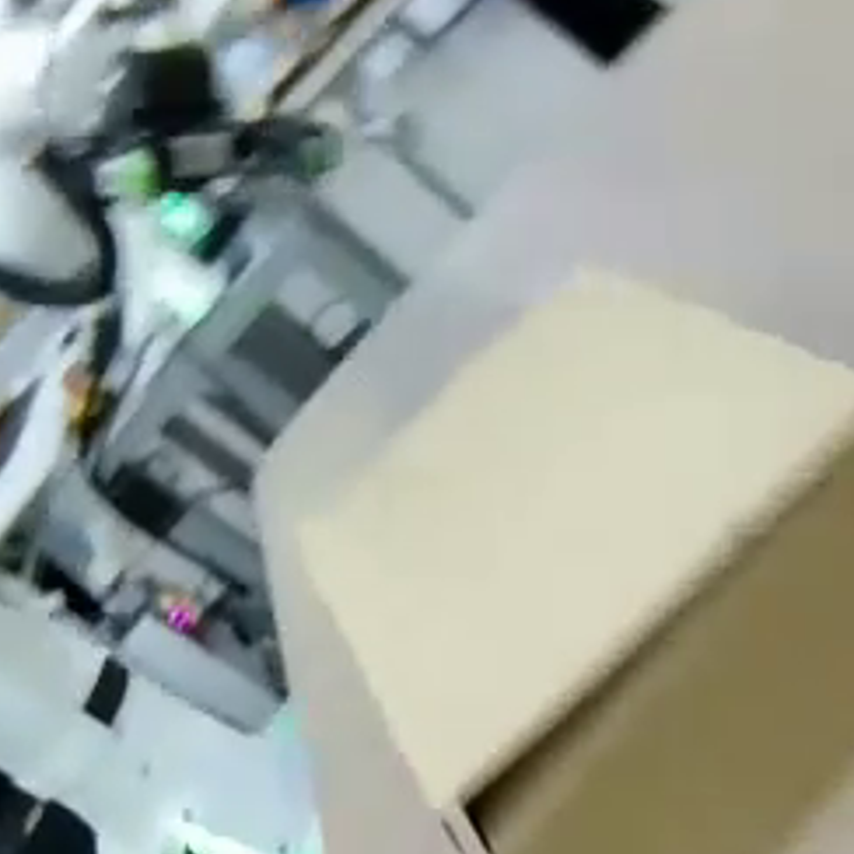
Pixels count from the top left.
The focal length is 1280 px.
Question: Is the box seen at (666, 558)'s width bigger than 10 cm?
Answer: yes

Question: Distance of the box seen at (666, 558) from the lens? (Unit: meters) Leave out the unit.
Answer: 0.377

